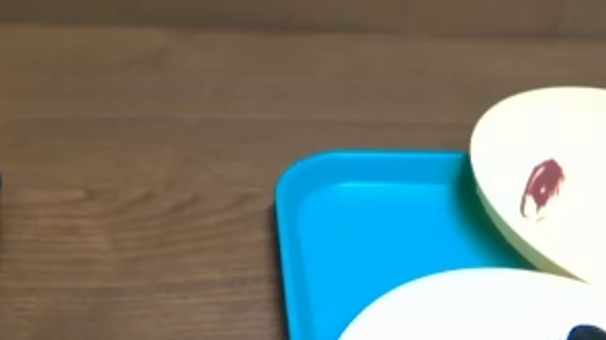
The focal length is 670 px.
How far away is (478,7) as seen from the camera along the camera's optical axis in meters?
0.61

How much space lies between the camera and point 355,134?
46.7cm

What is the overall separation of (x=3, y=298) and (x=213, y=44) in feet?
1.04

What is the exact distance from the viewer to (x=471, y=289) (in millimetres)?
318

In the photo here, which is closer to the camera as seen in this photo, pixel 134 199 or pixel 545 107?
pixel 134 199

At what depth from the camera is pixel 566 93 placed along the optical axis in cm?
44.4

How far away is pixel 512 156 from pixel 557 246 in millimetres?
67

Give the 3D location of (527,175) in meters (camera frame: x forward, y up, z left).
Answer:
(0.410, -0.002, -0.131)

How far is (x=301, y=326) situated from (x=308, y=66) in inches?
11.06

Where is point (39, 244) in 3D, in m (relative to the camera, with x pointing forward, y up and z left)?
(0.348, -0.040, 0.142)

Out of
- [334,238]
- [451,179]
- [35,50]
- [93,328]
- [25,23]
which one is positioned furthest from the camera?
[25,23]

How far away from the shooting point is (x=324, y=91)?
20.29 inches

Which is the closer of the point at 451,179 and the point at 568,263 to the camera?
the point at 568,263

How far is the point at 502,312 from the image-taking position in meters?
0.32

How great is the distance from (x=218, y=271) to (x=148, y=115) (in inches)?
6.53

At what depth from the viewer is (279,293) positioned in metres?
0.34

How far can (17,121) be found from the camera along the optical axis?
1.463 feet

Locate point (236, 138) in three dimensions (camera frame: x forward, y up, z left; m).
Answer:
(0.450, 0.022, 0.046)

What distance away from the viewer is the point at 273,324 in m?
0.32

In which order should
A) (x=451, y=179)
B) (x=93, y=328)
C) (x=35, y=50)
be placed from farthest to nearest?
(x=35, y=50), (x=451, y=179), (x=93, y=328)

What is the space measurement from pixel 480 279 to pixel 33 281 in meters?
0.22

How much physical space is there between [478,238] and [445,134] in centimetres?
11.4

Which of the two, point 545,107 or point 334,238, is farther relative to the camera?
point 545,107
